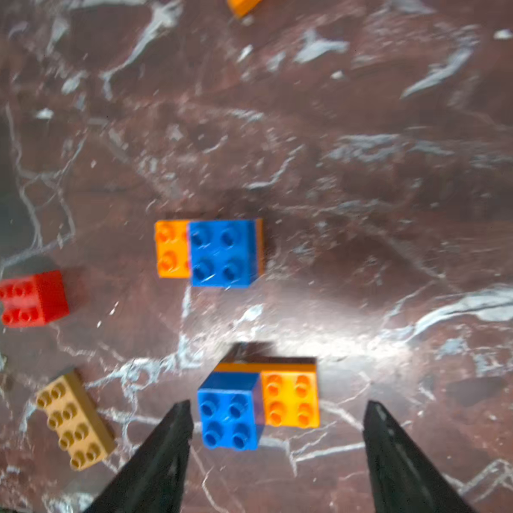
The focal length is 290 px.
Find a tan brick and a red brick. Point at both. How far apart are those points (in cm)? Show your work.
Tan brick: at (74, 424), depth ≈ 21.0 cm
Red brick: at (31, 298), depth ≈ 19.1 cm
Difference in the image plane ≈ 9.0 cm
Depth difference = 21.0 − 19.1 = 1.9 cm
Straight-line distance = √(difference in the image plane² + depth difference²) = √(9.0² + 1.9²) = 9.2 cm
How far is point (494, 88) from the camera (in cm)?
13.6
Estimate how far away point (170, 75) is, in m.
0.170
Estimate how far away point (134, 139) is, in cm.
18.1
